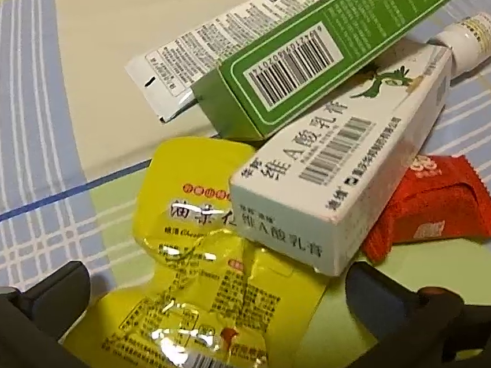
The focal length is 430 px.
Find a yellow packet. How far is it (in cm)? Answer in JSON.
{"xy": [224, 310], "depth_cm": 14.4}
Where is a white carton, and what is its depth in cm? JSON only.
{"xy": [317, 185], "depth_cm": 12.5}
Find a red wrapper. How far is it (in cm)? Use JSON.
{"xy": [442, 198], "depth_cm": 15.2}
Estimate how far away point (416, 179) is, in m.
0.156
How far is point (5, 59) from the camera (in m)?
0.236
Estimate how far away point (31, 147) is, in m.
0.201
